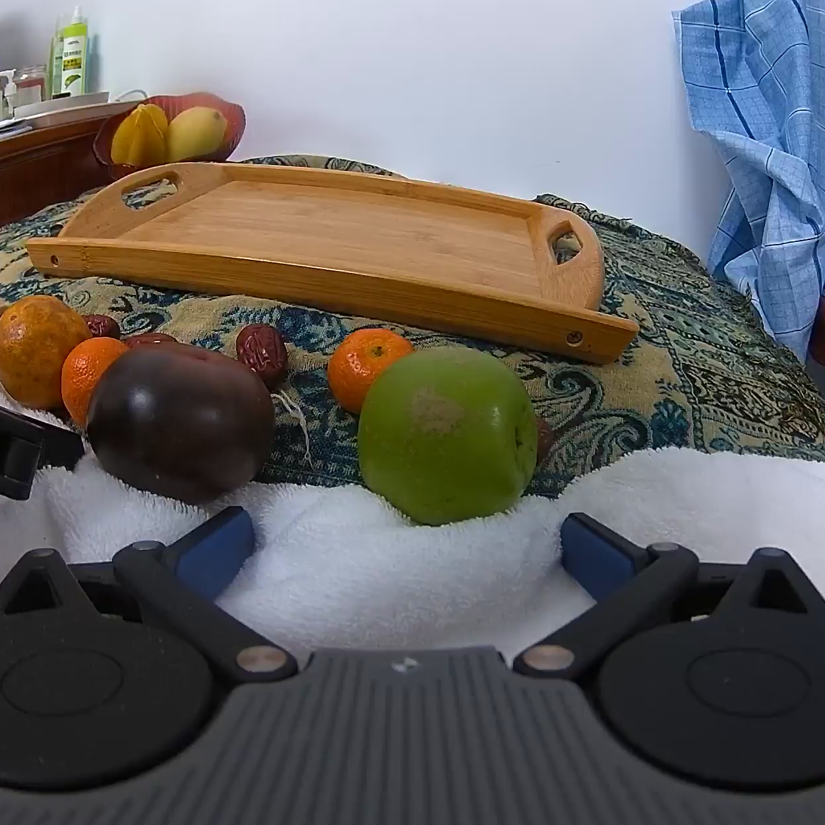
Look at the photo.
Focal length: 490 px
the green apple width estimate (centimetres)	5.5
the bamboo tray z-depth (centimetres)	30.9
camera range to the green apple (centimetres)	13.6
